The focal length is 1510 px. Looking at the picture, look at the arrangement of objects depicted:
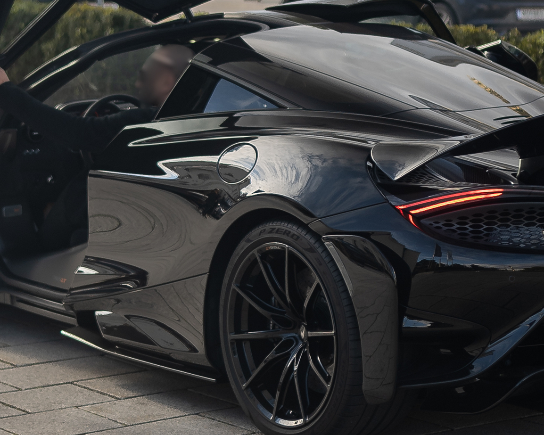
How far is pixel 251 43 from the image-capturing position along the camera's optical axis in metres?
5.56

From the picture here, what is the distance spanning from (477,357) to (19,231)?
265 cm

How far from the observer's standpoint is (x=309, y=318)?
15.8 feet

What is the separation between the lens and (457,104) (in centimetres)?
512

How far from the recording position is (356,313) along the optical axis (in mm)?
4594

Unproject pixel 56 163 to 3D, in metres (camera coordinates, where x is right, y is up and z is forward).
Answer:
(-0.93, 0.23, 6.54)

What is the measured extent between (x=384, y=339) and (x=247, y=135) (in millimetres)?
981

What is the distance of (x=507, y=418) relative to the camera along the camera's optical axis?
5.27 metres

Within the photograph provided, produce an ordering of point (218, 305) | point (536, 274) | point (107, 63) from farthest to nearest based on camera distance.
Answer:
point (107, 63)
point (218, 305)
point (536, 274)

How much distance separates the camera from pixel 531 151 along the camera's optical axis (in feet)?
14.7

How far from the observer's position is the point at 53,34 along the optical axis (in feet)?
46.4

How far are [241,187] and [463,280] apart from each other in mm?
927

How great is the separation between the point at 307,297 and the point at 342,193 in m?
0.36

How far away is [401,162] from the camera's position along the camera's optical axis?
4648 mm

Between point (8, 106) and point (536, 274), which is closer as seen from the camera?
point (536, 274)

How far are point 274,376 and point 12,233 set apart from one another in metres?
1.82

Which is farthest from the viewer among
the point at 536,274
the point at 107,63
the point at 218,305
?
the point at 107,63

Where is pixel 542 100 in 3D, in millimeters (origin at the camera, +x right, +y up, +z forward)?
(986, 427, 5444)

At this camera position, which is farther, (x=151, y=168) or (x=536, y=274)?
(x=151, y=168)

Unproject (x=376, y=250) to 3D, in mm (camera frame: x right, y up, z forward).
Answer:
(316, -98, 4539)

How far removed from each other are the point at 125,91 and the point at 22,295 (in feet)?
3.75

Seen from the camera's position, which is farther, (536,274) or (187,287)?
(187,287)

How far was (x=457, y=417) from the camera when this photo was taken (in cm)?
529
